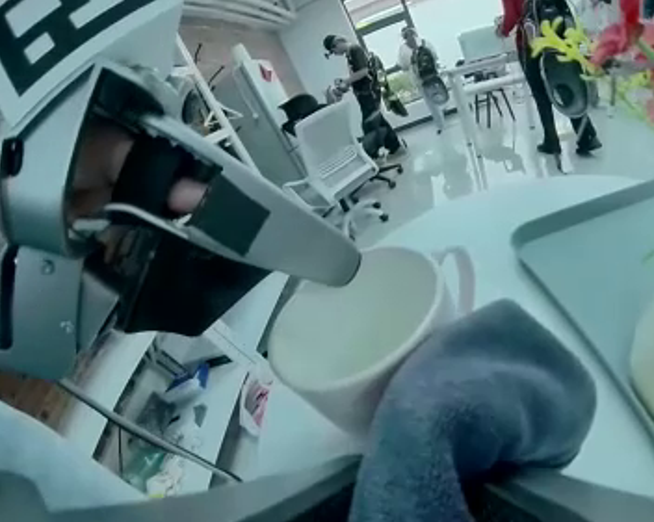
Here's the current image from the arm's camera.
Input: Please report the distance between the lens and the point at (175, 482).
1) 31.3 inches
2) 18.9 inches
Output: 1
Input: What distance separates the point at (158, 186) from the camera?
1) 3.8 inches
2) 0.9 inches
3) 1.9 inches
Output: 1
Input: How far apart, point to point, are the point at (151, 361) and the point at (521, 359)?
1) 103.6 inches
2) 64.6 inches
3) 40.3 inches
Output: 2
